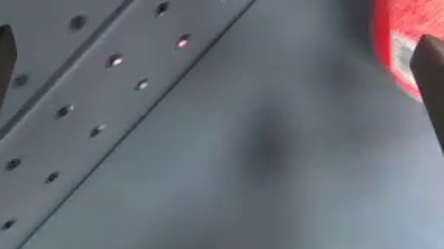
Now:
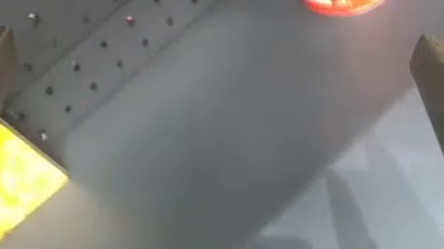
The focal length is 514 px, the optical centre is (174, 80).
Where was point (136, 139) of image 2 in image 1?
out of view
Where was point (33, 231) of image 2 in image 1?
out of view
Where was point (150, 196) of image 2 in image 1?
out of view
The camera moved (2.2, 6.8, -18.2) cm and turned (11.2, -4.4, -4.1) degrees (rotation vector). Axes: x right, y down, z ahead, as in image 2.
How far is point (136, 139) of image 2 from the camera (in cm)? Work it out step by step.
Same point in image 1: out of view, so can't triangulate
Depth ≈ 34.7 cm
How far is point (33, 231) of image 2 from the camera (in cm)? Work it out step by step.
Same point in image 1: out of view, so can't triangulate
Depth ≈ 33.3 cm
